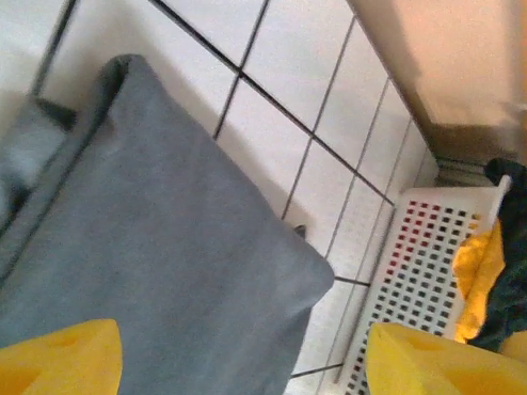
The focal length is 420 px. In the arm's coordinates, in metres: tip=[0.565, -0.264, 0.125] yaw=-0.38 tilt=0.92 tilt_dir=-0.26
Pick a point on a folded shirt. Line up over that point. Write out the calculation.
Folded shirt: pixel (143, 271)
Spot straight below the gripper: (27, 225)
Error right in the picture ≈ 0.041 m
Error up in the picture ≈ -0.036 m
Picture right, in the arm's axes = (cos(yaw), sin(yaw)) = (cos(-0.38), sin(-0.38)) = (0.929, -0.371)
Picture up, in the arm's axes = (-sin(yaw), cos(yaw)) = (0.371, 0.929)
Move = error right · picture right + error up · picture up = 0.041 · (0.929, -0.371) + (-0.036) · (0.371, 0.929) = (0.025, -0.049) m
Target = tip + move = (0.565, -0.264) + (0.025, -0.049) = (0.590, -0.313) m
Distance to move = √(0.025² + (-0.049)²) = 0.055 m
Lined up to begin with (within 0.02 m)? 0.055 ≥ 0.02, so no
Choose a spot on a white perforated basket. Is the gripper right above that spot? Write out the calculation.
White perforated basket: pixel (410, 282)
Spot straight below the gripper: (27, 225)
Error right in the picture ≈ 0.361 m
Error up in the picture ≈ -0.194 m
Picture right, in the arm's axes = (cos(yaw), sin(yaw)) = (cos(-0.38), sin(-0.38)) = (0.929, -0.371)
Picture up, in the arm's axes = (-sin(yaw), cos(yaw)) = (0.371, 0.929)
Move = error right · picture right + error up · picture up = 0.361 · (0.929, -0.371) + (-0.194) · (0.371, 0.929) = (0.263, -0.314) m
Target = tip + move = (0.565, -0.264) + (0.263, -0.314) = (0.828, -0.578) m
Distance to move = √(0.263² + (-0.314)²) = 0.410 m
Lined up (within 0.02 m)? 0.410 ≥ 0.02, so no
